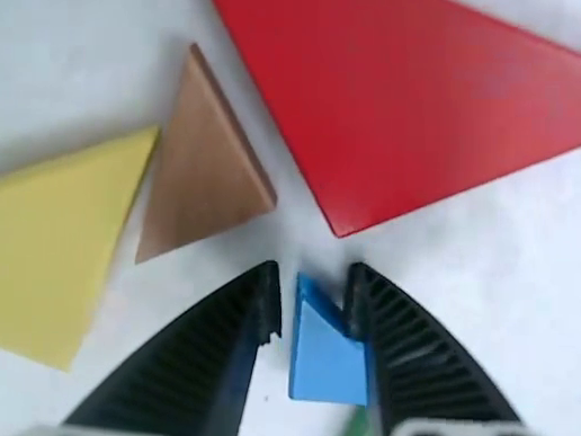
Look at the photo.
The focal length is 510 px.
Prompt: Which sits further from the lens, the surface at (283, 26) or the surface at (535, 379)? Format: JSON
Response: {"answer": "surface at (535, 379)"}

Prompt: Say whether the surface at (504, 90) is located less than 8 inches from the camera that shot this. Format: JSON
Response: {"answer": true}

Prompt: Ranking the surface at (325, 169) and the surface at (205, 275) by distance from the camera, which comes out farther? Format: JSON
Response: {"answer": "surface at (205, 275)"}

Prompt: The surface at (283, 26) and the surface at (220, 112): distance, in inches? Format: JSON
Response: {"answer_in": 0.8}

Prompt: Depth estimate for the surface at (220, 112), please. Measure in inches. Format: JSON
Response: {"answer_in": 4.2}

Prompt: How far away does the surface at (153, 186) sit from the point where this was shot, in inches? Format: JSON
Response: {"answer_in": 4.5}

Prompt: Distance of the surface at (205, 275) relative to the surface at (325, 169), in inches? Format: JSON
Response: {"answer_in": 1.8}

